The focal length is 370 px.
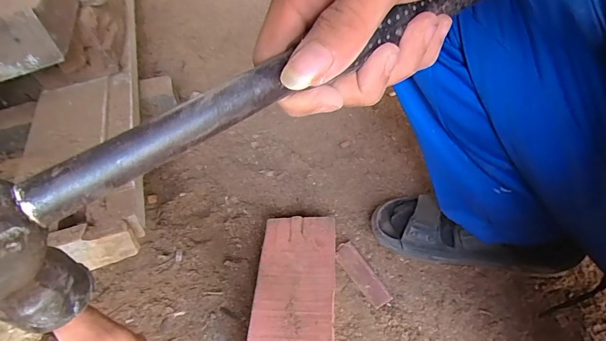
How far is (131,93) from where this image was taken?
1.907ft

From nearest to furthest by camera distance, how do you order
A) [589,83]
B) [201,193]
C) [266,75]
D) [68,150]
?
1. [266,75]
2. [589,83]
3. [68,150]
4. [201,193]

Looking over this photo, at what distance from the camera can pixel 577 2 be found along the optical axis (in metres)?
0.32

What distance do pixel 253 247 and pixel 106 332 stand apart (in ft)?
1.27

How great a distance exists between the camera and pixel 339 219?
1.988 ft

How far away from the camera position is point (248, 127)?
2.500ft

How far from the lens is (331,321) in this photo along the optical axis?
16.99 inches

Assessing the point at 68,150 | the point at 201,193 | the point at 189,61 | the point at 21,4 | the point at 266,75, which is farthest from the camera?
the point at 189,61

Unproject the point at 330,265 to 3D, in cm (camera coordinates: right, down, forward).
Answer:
(3.5, 12.4, 48.5)

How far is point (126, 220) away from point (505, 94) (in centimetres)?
41.0

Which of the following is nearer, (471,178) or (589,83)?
(589,83)

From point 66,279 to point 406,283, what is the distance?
462 mm

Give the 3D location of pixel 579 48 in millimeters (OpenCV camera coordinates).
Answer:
(239, -106, 322)

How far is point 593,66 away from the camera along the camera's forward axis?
324mm

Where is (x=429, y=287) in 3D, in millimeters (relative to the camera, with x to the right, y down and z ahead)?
(176, 163, 518)

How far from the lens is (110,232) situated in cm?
40.2

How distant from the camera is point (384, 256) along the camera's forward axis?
0.55 meters

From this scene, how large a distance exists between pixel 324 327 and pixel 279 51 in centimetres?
35.1

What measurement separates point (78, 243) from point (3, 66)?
210mm

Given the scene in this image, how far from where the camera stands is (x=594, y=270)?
52.0cm

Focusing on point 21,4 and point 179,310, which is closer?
point 21,4

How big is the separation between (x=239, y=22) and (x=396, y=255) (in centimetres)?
84.9

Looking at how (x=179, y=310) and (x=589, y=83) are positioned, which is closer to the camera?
(x=589, y=83)
